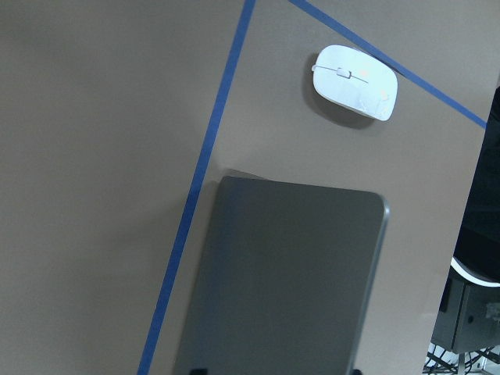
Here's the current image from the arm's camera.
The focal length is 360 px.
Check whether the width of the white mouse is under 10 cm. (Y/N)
Y.

